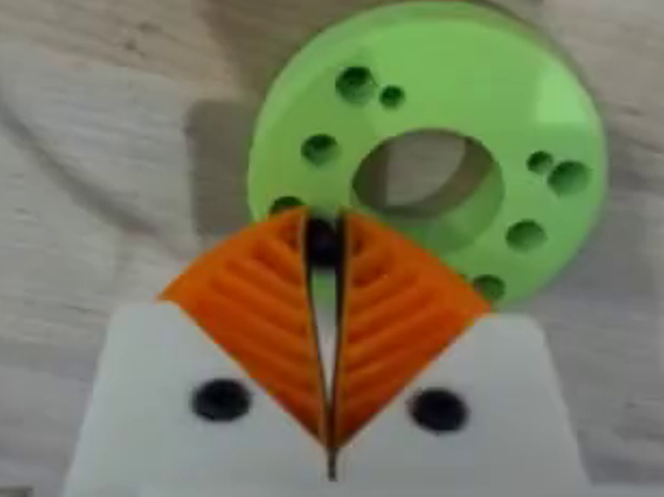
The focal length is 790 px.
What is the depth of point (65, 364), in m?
0.26
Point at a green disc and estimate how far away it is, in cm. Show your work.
Location: (433, 63)
Edges: (276, 79), (603, 193)
Size in the image = sqrt((603 - 276)**2 + (193 - 79)**2) = 346 px
Physical size ~ 8.7 cm
Distance = focal length * physical size / size in the image = 790 * 8.7 / 346 = 19.9 cm
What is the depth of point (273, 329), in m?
0.17
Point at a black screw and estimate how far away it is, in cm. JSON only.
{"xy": [221, 400], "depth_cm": 14.2}
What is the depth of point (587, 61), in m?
0.20
